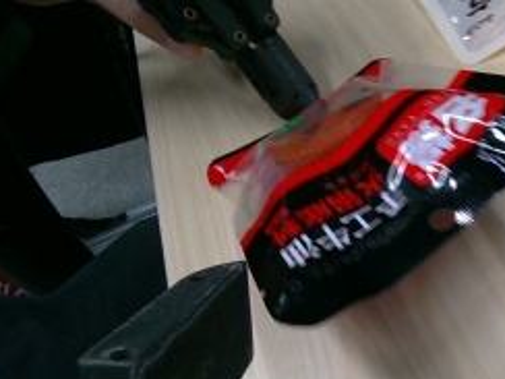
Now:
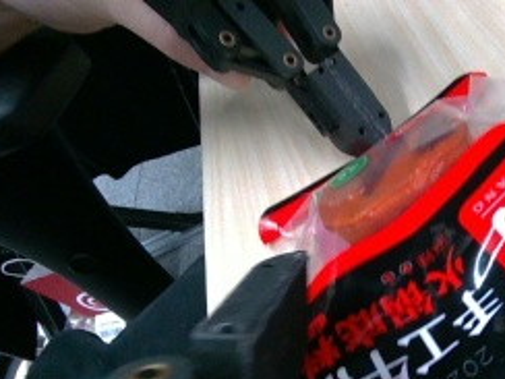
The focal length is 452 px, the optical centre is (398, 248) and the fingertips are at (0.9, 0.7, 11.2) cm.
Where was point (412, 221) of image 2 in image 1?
[344, 152]
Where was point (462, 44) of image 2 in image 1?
[375, 41]
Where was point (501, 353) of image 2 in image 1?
[407, 222]
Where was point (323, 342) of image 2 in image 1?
[288, 222]
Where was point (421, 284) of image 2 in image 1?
[352, 189]
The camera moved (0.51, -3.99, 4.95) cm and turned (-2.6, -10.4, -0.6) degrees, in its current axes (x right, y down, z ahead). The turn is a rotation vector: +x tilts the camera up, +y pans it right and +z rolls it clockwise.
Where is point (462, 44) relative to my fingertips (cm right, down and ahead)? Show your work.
In image 1: (375, 41)
Lens distortion: small
With the camera's turn undone = (375, 41) rotated by (2.6, 10.4, 0.6) degrees = (460, 14)
Disparity in y = 14 - 44 = -30 px
Pixels from centre = 14 - 248 = -234 px
Depth = (focal length * move down - pixels from centre * move ahead) / disparity = (452 * (-3.99) - (-234) * 4.95) / (-30) = (-1803.48 - (-1158.3)) / (-30) = -645.18 / (-30) = 21.5 cm
Right of the camera = (x - centre x) * depth / focal length = (462 - 398) * 21.5 / 452 = 3.0 cm
Down from the camera = (y - centre y) * depth / focal length = (44 - 248) * 21.5 / 452 = -9.7 cm
Offset = (right, down, depth) - fingertips = (3.0, -9.7, 21.5) - (0.9, 0.7, 11.2) = (2.1, -10.4, 10.3) cm
Between the fingers? no
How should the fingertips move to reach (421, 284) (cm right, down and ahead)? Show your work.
In image 1: (352, 189)
Lens distortion: small
With the camera's turn undone = (352, 189) rotated by (2.6, 10.4, 0.6) degrees = (435, 168)
Disparity in y = 168 - 284 = -116 px
Pixels from centre = 168 - 248 = -80 px
Depth = (focal length * move down - pixels from centre * move ahead) / disparity = (452 * (-3.99) - (-80) * 4.95) / (-116) = (-1803.48 - (-396)) / (-116) = -1407.48 / (-116) = 12.1 cm
Right of the camera = (x - centre x) * depth / focal length = (421 - 398) * 12.1 / 452 = 0.6 cm
Down from the camera = (y - centre y) * depth / focal length = (284 - 248) * 12.1 / 452 = 1.0 cm
Offset = (right, down, depth) - fingertips = (0.6, 1.0, 12.1) - (0.9, 0.7, 11.2) = (-0.3, 0.3, 0.9) cm
Between the fingers? maybe
